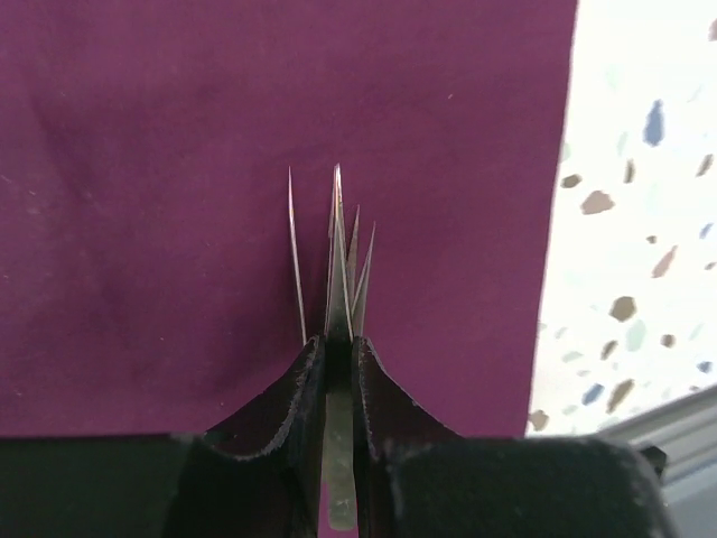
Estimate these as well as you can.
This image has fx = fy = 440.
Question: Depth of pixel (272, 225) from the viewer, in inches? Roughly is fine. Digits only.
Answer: 6

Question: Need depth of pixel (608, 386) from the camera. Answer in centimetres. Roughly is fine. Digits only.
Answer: 27

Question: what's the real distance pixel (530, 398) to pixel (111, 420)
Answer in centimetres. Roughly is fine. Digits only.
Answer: 20

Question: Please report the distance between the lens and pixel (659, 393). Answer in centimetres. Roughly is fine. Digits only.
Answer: 29

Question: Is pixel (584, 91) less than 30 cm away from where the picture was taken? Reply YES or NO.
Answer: YES

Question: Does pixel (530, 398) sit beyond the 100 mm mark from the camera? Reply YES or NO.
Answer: YES

